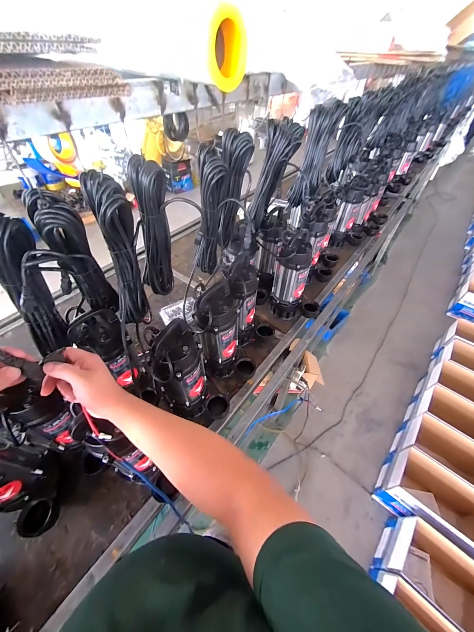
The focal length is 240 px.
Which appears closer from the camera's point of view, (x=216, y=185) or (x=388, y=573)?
(x=216, y=185)

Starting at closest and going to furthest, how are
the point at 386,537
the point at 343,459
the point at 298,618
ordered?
1. the point at 298,618
2. the point at 386,537
3. the point at 343,459

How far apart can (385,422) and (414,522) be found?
2.065ft

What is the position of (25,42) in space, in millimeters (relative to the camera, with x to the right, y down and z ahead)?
(-204, -265, 236)

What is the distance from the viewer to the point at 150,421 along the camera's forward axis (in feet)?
1.341

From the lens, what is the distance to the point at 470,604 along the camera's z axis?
1010 millimetres

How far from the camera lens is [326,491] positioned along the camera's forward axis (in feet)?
4.281

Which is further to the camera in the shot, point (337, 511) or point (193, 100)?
point (337, 511)

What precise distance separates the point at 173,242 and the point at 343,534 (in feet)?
5.944

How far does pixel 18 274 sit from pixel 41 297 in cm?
8.1

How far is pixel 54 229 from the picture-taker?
1.306ft

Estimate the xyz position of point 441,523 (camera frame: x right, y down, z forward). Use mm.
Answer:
(898, 914, 1069)

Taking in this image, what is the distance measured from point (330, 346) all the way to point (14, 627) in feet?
6.513

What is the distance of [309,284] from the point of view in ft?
4.058

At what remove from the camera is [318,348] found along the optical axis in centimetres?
196.3

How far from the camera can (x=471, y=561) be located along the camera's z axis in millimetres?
994

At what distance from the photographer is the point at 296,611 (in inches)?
8.16

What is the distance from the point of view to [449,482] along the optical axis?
123.9cm

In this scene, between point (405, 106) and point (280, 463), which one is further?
point (405, 106)

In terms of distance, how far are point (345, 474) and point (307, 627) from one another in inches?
56.96

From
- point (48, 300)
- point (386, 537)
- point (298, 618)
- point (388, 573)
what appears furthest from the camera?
point (386, 537)

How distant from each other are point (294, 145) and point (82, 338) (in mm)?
899

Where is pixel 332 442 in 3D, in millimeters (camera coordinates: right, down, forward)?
(589, 782, 1501)
